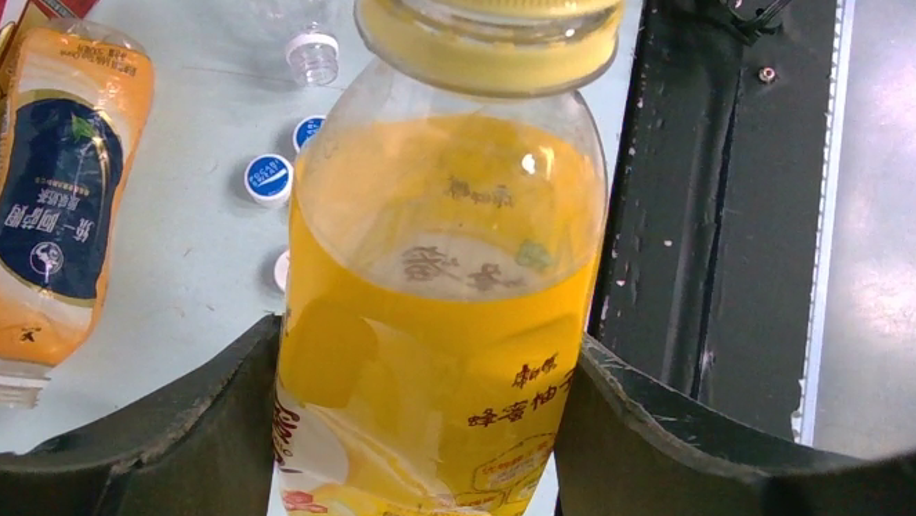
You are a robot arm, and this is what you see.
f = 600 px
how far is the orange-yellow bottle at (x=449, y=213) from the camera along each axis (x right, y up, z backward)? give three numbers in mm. (3, 6, -90)
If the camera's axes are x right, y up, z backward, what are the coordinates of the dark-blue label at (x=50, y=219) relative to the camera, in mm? (-197, 19, -304)
